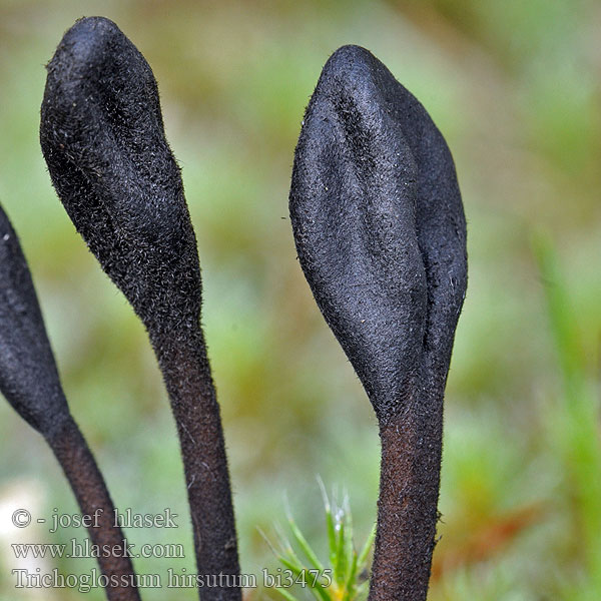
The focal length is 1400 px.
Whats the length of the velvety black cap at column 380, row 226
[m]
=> 0.015 m
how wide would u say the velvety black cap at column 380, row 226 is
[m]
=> 0.007 m
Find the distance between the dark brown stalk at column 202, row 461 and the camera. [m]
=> 0.060 m
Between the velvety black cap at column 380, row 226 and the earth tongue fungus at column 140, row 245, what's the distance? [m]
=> 0.010 m
